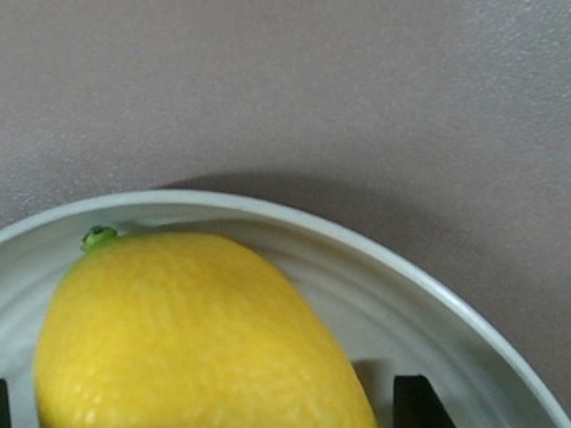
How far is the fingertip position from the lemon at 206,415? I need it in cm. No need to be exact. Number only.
5
